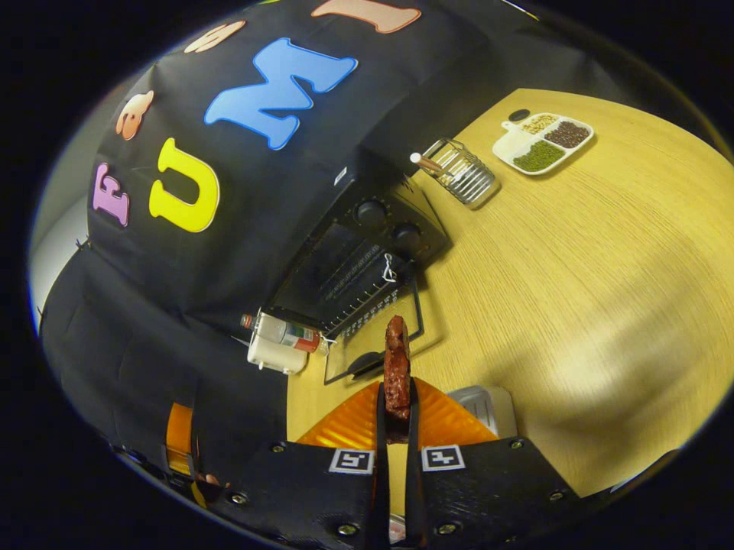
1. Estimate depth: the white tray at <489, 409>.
15.1 cm
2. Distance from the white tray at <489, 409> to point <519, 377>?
5.3 cm
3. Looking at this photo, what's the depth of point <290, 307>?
47.6 cm
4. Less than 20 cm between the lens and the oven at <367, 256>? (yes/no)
no
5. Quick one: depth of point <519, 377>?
17.7 cm
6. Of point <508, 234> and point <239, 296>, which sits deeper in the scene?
point <239, 296>
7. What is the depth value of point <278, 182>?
60.2 cm
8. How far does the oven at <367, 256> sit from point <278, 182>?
36.0 cm
